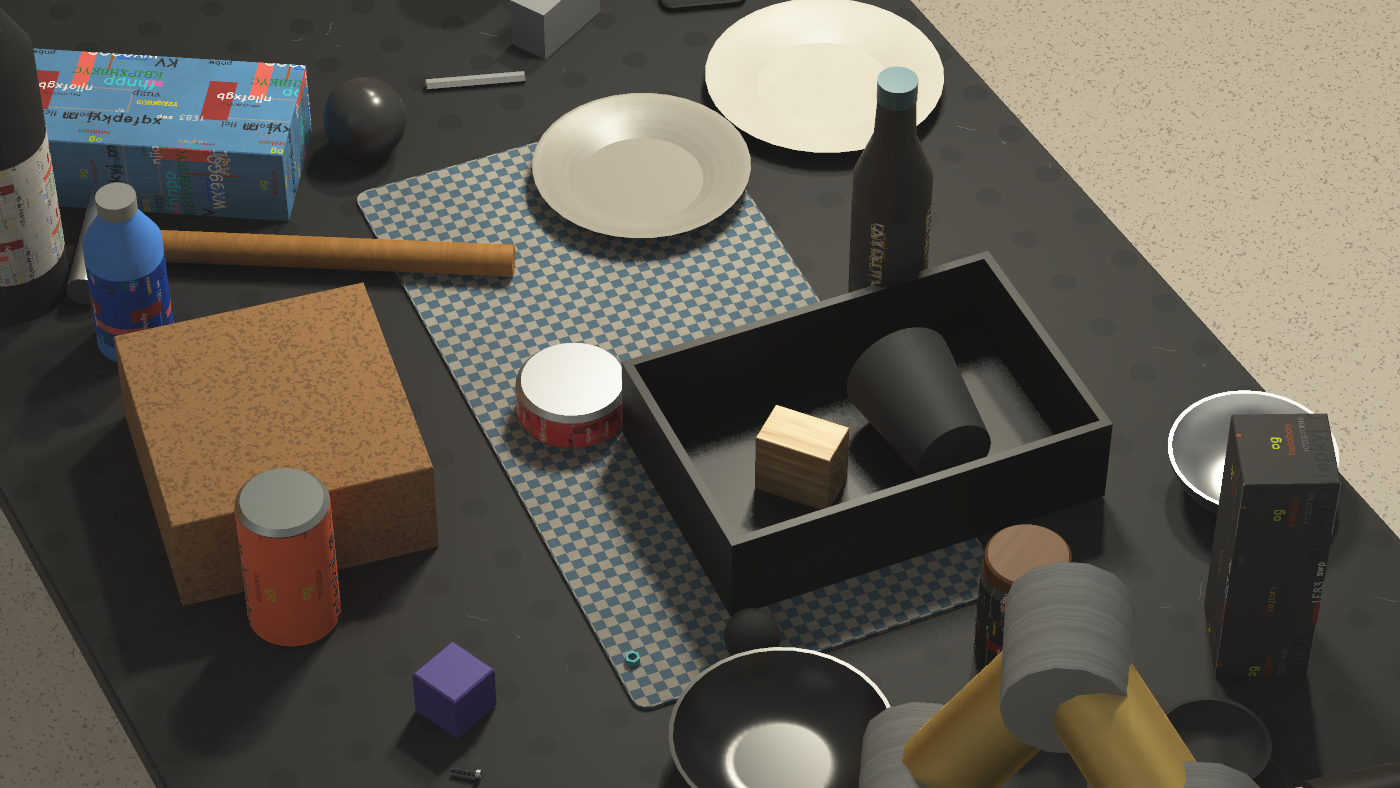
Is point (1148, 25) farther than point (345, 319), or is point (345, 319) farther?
point (1148, 25)

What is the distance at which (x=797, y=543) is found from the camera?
265.5cm

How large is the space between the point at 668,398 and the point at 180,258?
1.368 ft

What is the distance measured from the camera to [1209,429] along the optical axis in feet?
9.167

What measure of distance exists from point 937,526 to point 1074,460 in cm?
11.1

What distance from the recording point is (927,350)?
2756 mm

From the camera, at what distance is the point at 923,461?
107.13 inches

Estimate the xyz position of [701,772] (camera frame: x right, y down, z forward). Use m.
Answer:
(0.001, 0.258, 2.566)

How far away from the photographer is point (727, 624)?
2636 mm

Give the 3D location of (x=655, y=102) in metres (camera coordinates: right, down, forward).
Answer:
(-0.036, -0.236, 3.050)

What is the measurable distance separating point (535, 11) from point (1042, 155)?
1.418ft

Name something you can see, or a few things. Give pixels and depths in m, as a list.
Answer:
- block [801,457]: 2.721 m
- plate [641,165]: 3.016 m

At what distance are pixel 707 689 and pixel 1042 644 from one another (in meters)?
0.435

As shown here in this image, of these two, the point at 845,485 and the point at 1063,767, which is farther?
the point at 845,485

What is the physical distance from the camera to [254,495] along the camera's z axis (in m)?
2.600

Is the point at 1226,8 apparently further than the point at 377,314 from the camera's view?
Yes

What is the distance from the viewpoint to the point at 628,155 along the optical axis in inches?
119.07

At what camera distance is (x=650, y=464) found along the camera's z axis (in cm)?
276.3
